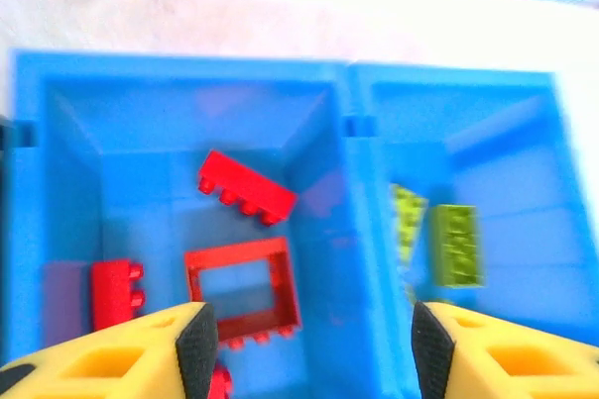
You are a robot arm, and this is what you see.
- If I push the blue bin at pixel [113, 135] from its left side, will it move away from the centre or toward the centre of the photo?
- Toward the centre.
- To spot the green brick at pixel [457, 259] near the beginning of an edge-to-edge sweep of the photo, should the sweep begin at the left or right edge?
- Right.
